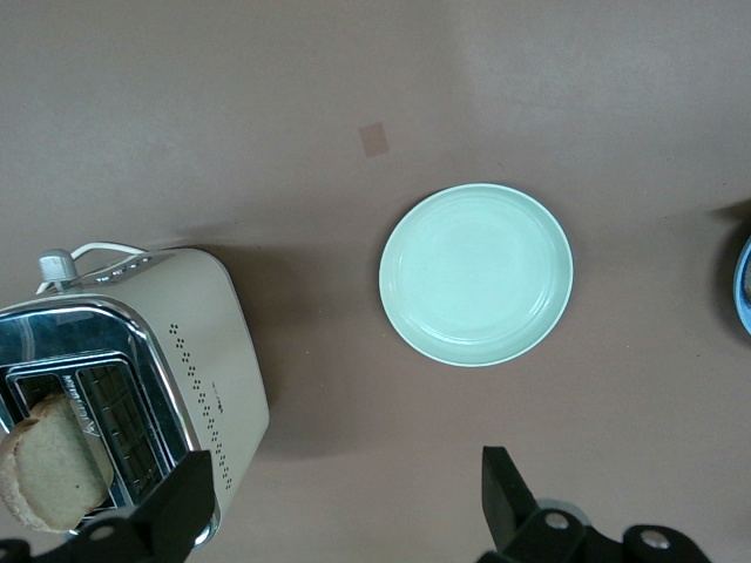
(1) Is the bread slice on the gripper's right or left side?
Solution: Left.
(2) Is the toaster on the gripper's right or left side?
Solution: Left.
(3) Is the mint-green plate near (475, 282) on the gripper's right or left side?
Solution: Right.
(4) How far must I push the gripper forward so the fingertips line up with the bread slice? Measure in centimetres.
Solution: Roughly 18 cm.
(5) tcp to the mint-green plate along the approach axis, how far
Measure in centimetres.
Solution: Roughly 33 cm.
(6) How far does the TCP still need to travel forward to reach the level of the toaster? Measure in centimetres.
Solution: Roughly 18 cm.
